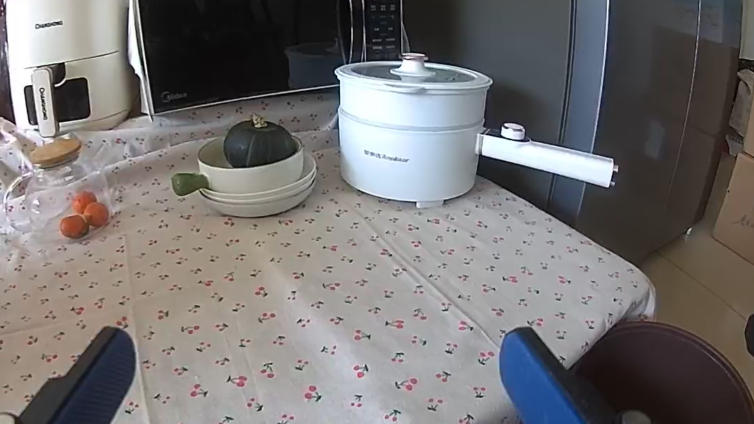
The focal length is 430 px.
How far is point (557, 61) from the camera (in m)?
0.609
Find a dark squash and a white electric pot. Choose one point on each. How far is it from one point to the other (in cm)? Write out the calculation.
Dark squash: pixel (254, 142), depth ≈ 55.3 cm
White electric pot: pixel (414, 136), depth ≈ 53.0 cm
Offset in the image plane ≈ 20.3 cm
Depth offset = 55.3 - 53.0 = 2.3 cm
Distance = √(offset in the image plane² + depth offset²) = √(20.3² + 2.3²) = 20.4 cm
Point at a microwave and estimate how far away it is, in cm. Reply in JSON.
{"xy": [227, 25], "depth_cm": 60.8}
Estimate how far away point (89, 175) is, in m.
0.579
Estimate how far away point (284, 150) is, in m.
0.569
